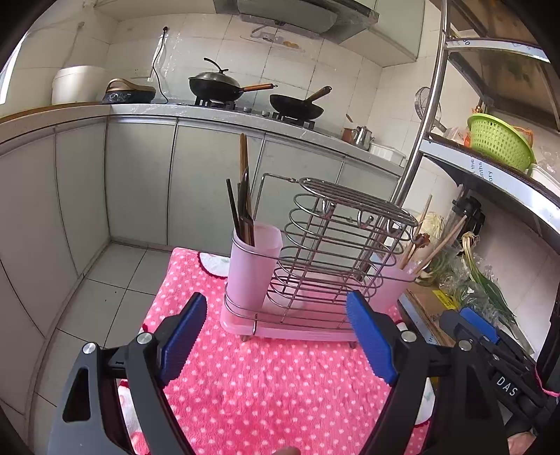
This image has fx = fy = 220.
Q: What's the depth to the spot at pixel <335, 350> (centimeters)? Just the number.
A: 32.0
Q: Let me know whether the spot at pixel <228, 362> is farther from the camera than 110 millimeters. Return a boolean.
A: true
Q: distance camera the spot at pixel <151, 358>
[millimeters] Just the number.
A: 62
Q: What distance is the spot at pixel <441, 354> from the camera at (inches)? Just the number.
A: 2.4
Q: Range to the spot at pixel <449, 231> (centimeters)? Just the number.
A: 58.9
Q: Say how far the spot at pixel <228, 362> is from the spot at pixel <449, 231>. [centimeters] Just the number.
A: 77.9
